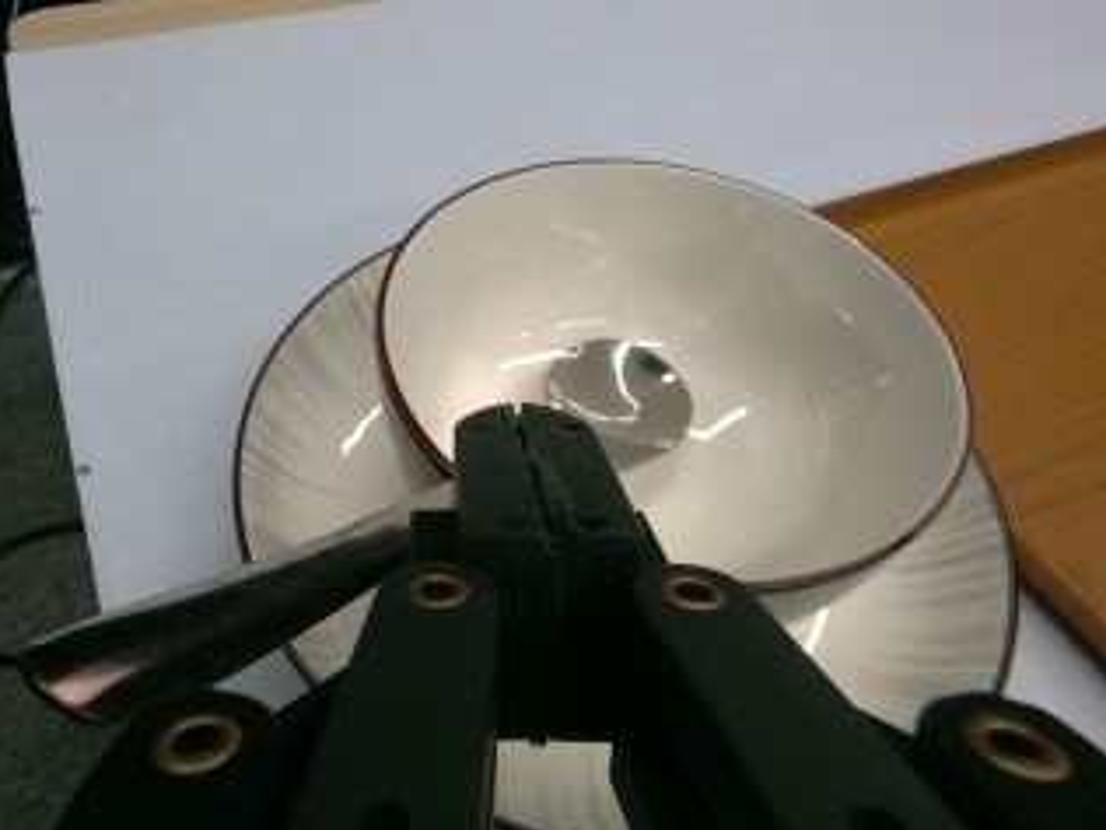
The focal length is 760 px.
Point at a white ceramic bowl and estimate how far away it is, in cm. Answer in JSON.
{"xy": [656, 253], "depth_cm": 19.3}
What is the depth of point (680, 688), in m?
0.061
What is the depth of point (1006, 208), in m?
0.310
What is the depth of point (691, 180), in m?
0.187
